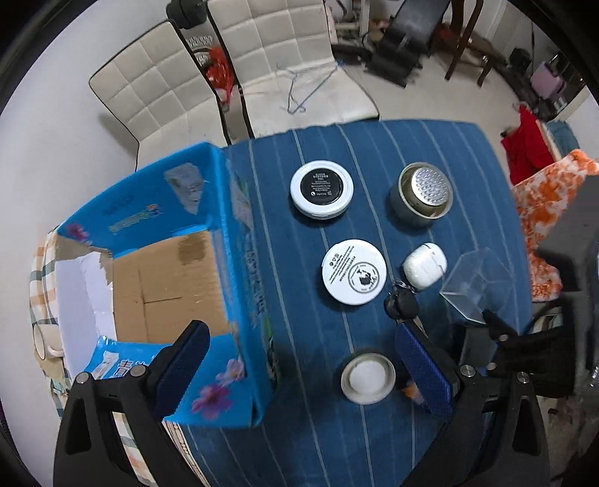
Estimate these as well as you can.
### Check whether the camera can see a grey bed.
No

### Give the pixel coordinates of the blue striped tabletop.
(307,441)

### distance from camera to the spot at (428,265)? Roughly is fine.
23 centimeters

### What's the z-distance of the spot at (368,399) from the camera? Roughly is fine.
21 centimeters

